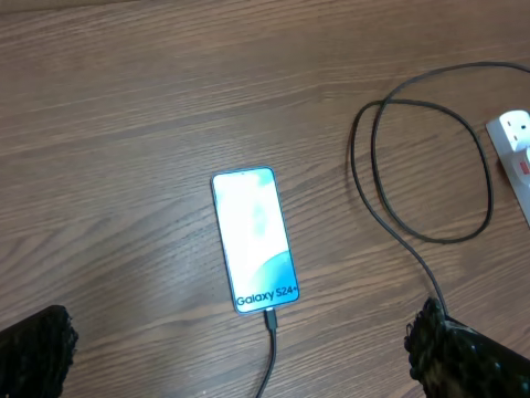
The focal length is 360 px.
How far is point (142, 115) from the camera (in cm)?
41.4
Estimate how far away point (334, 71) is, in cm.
48.7
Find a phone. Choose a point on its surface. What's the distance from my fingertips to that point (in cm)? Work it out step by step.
Where the fingertips would meet: pixel (244, 326), depth ≈ 9.5 cm
Phone: pixel (255, 239), depth ≈ 40.7 cm
Forward = object depth - fingertip depth = 40.7 - 9.5 = 31.2 cm
Right of the fingertips ≈ 0.9 cm
Down from the fingertips ≈ 1.1 cm
Total distance = √(forward² + right² + down²) = √(31.2² + 0.9² + 1.1²) = 31.2 cm
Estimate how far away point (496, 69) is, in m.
0.56
